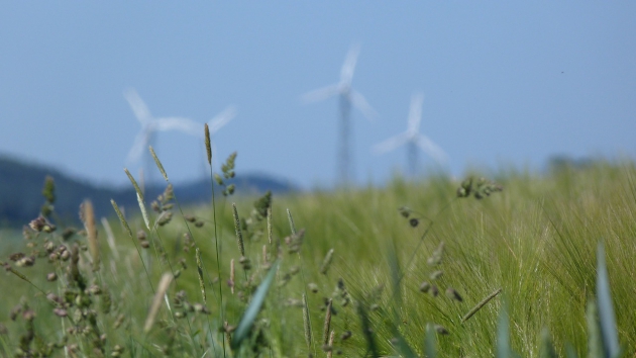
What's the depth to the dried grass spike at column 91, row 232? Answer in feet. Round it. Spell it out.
Four feet
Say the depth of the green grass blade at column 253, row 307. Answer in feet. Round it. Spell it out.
Four feet
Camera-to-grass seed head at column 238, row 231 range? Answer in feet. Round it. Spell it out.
Five feet
